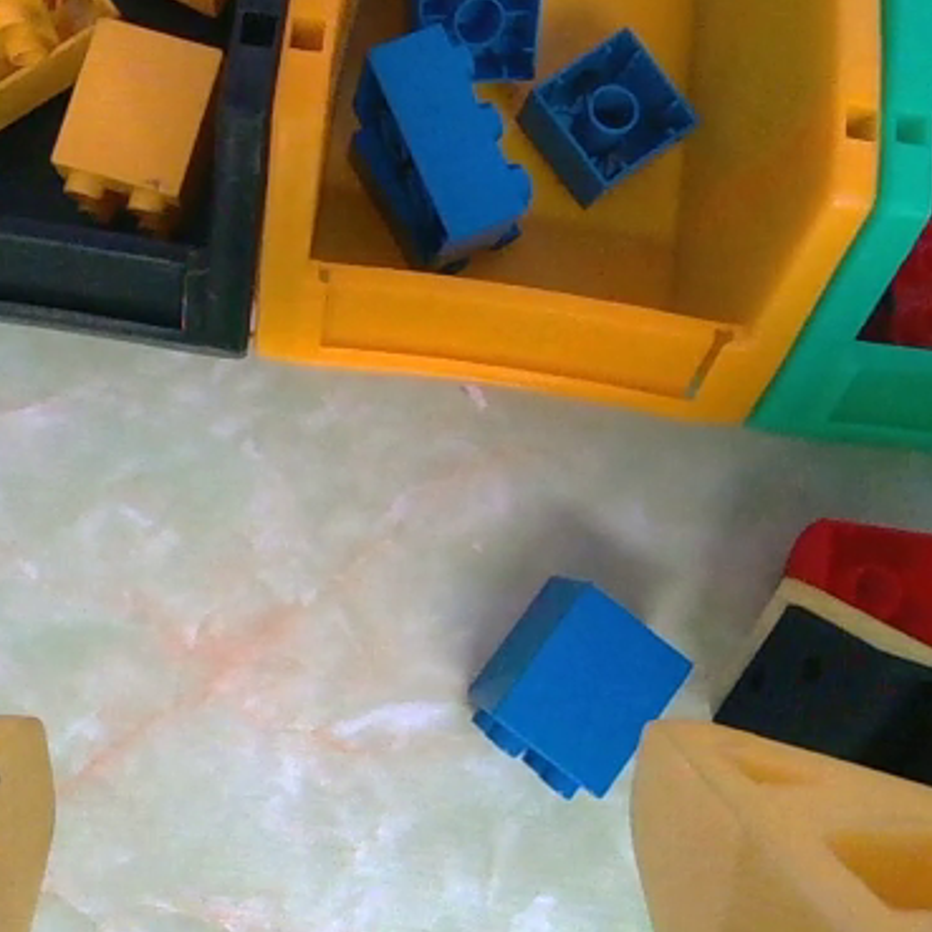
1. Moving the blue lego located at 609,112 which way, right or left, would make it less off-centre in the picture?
Left
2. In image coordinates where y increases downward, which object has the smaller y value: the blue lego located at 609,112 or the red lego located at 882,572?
The blue lego
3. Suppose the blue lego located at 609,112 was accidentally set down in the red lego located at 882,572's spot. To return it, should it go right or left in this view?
Left
